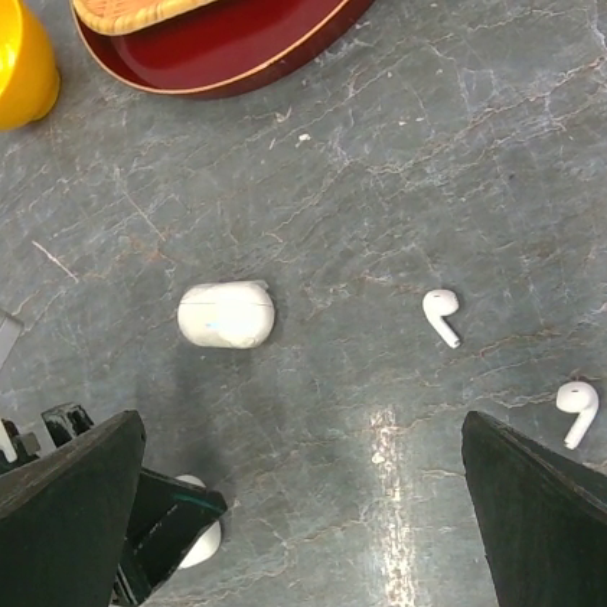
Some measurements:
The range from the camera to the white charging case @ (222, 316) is 342 millimeters.
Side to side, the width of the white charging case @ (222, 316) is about 39 millimeters.
